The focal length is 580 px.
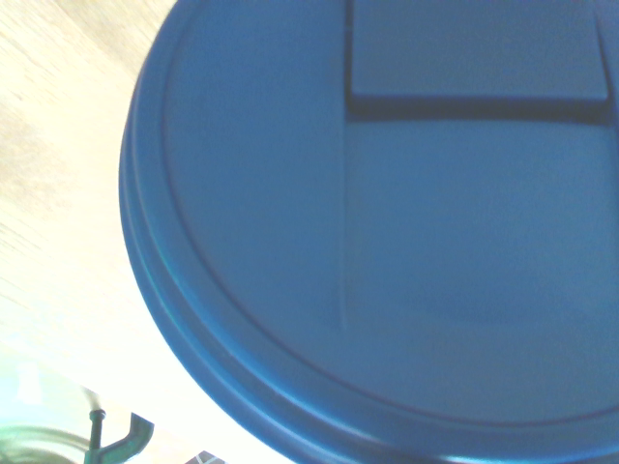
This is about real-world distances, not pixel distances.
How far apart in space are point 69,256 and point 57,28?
0.494ft

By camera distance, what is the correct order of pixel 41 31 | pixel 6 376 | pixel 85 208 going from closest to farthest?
pixel 41 31 → pixel 85 208 → pixel 6 376

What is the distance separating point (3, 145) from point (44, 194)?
37 mm

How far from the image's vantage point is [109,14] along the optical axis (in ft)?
0.97

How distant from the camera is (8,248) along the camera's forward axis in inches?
14.59

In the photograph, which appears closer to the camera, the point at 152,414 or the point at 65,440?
the point at 152,414

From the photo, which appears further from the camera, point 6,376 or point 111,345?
point 6,376

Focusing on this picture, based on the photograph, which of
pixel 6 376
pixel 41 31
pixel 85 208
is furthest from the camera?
pixel 6 376

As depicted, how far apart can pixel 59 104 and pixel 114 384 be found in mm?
241

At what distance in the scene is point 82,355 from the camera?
439 millimetres

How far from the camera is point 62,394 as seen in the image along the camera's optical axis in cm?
66.7

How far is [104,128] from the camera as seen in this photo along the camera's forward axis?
332mm

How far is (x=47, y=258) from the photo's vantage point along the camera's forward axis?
0.38m

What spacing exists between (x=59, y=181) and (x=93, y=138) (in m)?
0.04

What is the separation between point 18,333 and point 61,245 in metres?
0.09

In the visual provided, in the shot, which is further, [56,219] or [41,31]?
[56,219]

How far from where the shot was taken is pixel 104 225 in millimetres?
373

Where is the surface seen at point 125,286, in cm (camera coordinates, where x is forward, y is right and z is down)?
(40.8, -12.8, 4.2)

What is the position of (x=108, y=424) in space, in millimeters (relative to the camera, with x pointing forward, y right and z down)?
(727, -248, 244)

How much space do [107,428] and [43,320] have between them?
37.7 centimetres

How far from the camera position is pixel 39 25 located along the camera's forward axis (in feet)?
0.96

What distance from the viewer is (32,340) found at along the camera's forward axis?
1.380 ft

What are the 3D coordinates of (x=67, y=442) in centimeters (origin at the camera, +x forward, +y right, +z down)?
(73.3, -30.1, 26.7)
